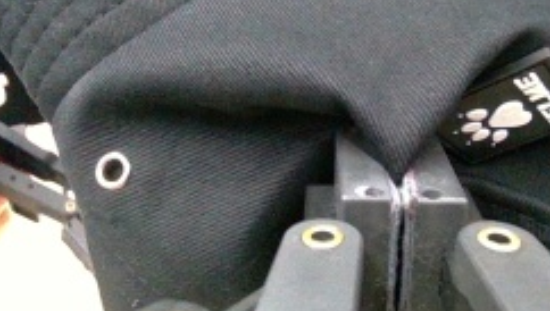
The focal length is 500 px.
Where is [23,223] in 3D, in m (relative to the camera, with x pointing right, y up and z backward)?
(-0.221, -0.059, -0.471)

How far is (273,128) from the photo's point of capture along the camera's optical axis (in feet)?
0.296

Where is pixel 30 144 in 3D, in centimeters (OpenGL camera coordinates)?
(-13.7, 0.7, -29.7)

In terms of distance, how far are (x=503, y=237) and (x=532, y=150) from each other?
0.036 meters

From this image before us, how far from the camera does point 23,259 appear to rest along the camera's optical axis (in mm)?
434

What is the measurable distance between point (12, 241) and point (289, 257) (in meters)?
0.448

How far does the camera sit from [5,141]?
293mm

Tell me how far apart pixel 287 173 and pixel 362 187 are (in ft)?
0.052

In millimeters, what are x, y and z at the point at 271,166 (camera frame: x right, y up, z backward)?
(0, -2, -90)

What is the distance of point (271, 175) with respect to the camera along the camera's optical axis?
0.295 ft

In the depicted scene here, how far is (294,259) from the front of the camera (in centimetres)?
6.7

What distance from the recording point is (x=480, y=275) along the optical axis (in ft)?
0.205

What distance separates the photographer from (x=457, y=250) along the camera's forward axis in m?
0.070

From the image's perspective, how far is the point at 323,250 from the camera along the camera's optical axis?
6.9 centimetres

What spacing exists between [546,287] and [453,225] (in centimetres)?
1.9

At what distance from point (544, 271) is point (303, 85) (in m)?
0.045

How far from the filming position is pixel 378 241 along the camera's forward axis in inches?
3.09
